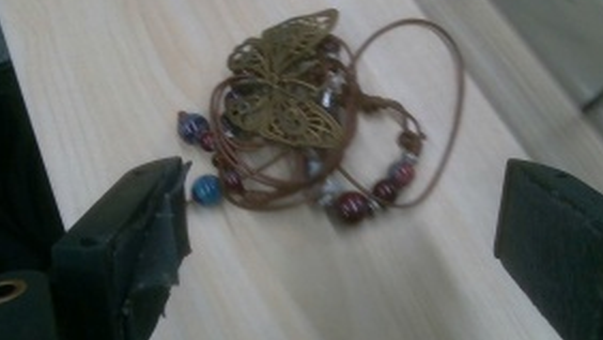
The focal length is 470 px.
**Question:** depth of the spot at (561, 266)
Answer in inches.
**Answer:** 3.1 inches

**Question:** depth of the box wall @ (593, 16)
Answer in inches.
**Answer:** 5.9 inches

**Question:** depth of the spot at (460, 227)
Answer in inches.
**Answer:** 5.4 inches

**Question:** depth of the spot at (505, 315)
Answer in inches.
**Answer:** 5.1 inches

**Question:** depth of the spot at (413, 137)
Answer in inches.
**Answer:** 5.6 inches

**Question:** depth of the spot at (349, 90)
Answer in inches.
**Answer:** 5.6 inches

